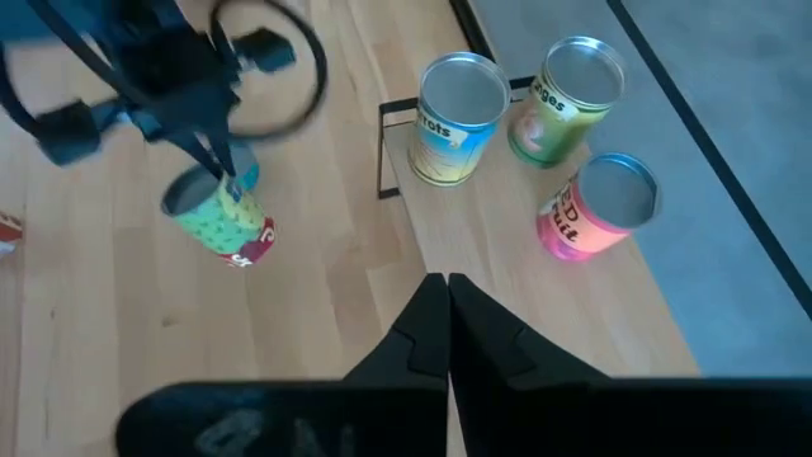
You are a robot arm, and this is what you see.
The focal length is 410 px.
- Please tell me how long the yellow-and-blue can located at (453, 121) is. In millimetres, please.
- approx. 113 millimeters
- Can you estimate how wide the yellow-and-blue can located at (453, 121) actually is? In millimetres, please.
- approx. 63 millimeters
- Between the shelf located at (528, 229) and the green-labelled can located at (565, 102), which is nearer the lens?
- the green-labelled can
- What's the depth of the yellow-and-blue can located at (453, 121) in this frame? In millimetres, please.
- approx. 296 millimeters
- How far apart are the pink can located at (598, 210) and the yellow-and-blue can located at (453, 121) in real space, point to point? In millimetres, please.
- approx. 122 millimeters
